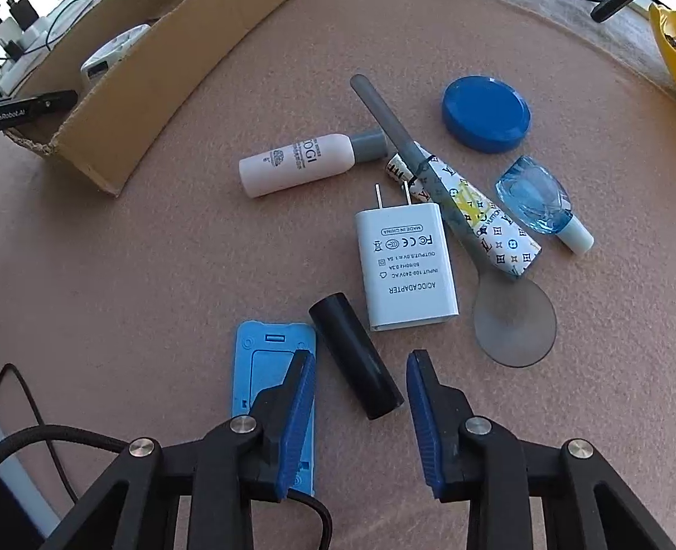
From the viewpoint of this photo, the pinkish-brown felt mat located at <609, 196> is 0.149 m away.
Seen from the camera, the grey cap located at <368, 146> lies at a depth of 0.157 m.
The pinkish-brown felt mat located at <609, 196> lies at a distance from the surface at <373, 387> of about 0.168 m.
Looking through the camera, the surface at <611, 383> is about 0.125 m away.
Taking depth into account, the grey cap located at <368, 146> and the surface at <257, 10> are 0.165 m apart.
